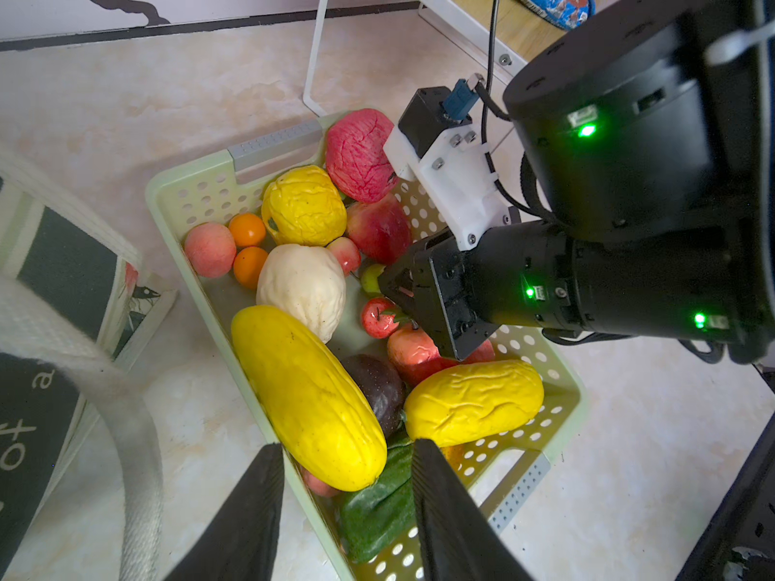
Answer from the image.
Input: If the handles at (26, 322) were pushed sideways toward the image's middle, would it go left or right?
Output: right
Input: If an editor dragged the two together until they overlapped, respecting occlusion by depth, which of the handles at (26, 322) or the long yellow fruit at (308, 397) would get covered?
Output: the long yellow fruit
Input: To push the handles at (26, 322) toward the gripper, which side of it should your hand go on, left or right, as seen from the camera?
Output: left
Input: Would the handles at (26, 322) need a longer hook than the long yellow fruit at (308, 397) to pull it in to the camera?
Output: no
